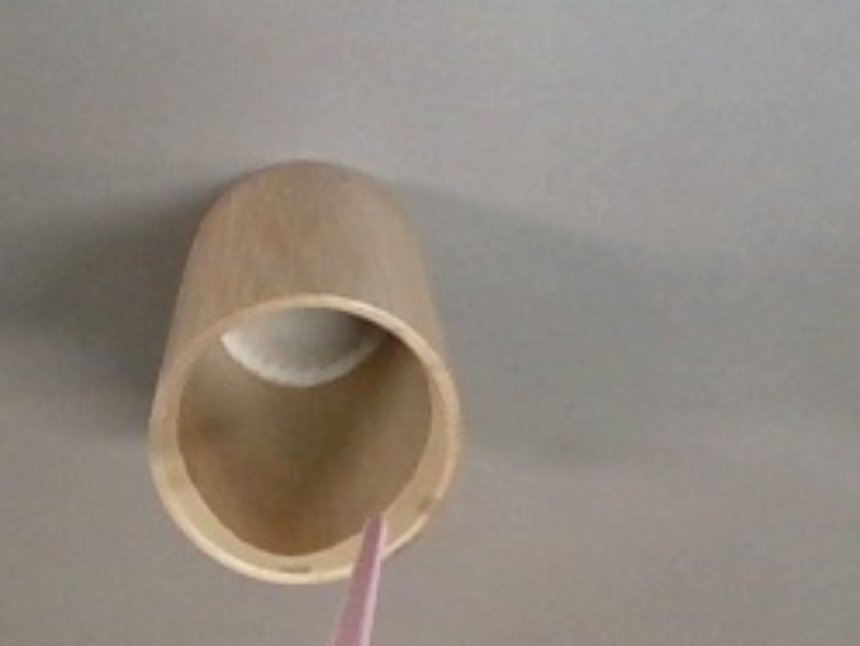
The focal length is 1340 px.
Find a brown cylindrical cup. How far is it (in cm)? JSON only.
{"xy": [302, 402], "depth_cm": 43.7}
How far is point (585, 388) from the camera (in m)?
0.477
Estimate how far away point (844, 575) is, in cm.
51.6
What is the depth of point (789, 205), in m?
0.454
